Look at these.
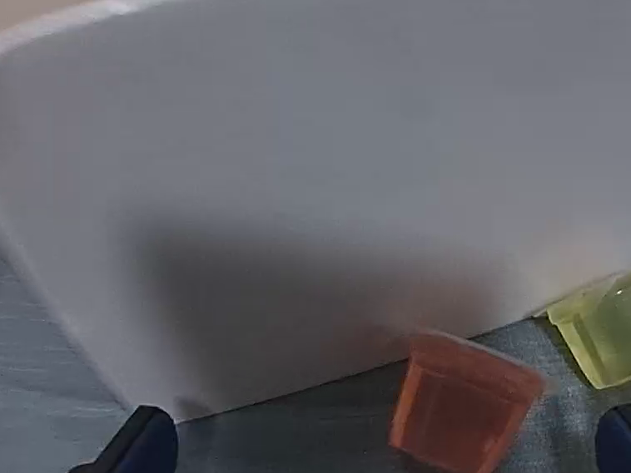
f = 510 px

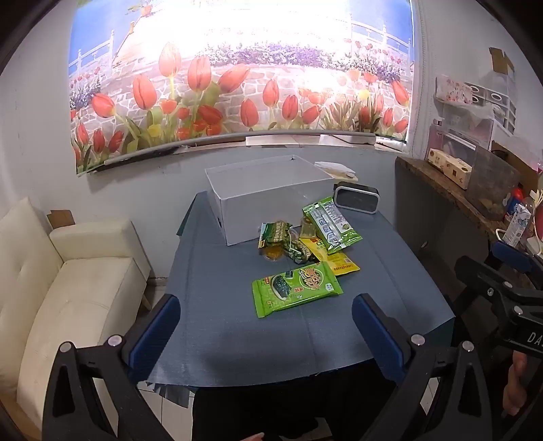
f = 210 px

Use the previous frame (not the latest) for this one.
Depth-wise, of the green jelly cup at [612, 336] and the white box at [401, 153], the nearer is the white box.
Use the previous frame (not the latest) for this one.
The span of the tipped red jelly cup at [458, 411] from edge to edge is 3.1 cm.
